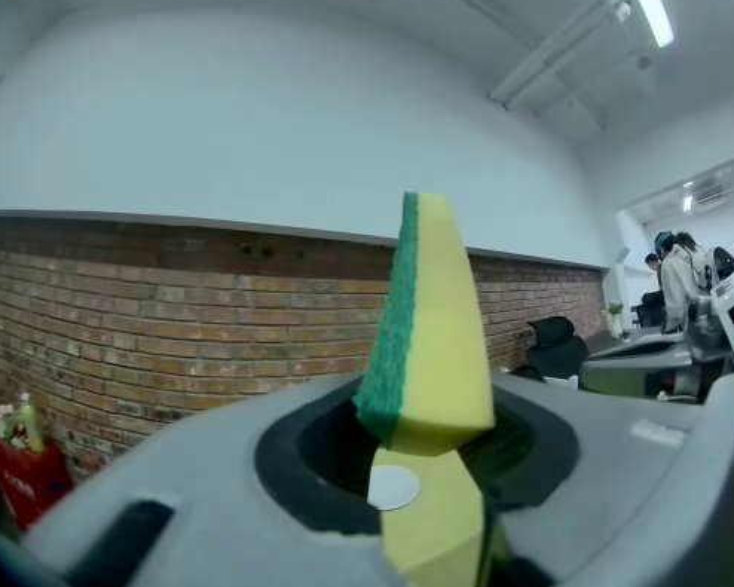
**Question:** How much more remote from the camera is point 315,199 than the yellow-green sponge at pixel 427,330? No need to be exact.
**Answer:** Around 63 centimeters, I think.

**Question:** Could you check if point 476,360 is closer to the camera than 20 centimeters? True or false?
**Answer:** True.

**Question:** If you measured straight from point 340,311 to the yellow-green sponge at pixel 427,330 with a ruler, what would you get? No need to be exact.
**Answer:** They're about 78 centimeters apart.

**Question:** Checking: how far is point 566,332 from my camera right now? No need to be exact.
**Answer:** Depth: 101 centimeters.

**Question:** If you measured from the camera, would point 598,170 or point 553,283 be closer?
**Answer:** Point 553,283, by the look of it.

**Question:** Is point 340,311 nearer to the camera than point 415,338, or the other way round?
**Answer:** Point 415,338 is nearer the lens.

